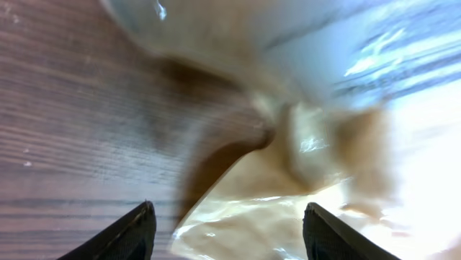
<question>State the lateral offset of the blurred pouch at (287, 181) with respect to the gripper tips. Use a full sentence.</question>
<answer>To line the gripper up with the blurred pouch at (287, 181), it needs to move 3.3 centimeters right.</answer>
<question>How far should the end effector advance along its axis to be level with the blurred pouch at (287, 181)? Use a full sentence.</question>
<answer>Moving straight along its axis, the tool tip reaches the level of the blurred pouch at (287, 181) after 3.6 centimeters.</answer>
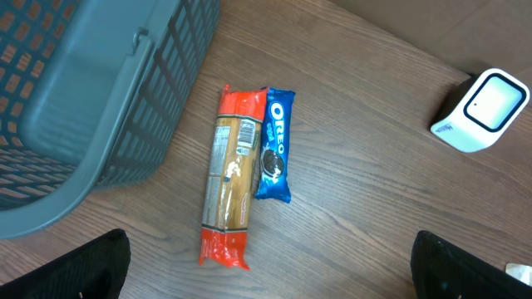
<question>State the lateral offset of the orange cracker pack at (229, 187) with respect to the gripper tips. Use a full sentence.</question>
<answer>To line the gripper up with the orange cracker pack at (229, 187), it needs to move 5.9 centimeters left.</answer>
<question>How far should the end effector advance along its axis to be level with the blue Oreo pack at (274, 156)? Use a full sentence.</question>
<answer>Moving straight along its axis, the tool tip reaches the level of the blue Oreo pack at (274, 156) after 32.4 centimeters.</answer>
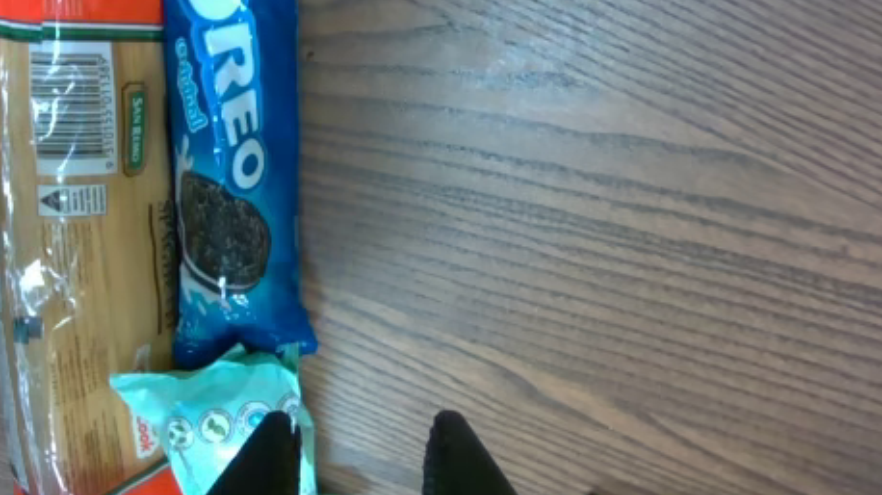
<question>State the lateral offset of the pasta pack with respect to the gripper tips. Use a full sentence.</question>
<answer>To line the gripper up with the pasta pack, it needs to move 10.5 centimeters left.</answer>
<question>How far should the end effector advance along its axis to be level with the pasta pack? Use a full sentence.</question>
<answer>Moving straight along its axis, the tool tip reaches the level of the pasta pack after 12.0 centimeters.</answer>
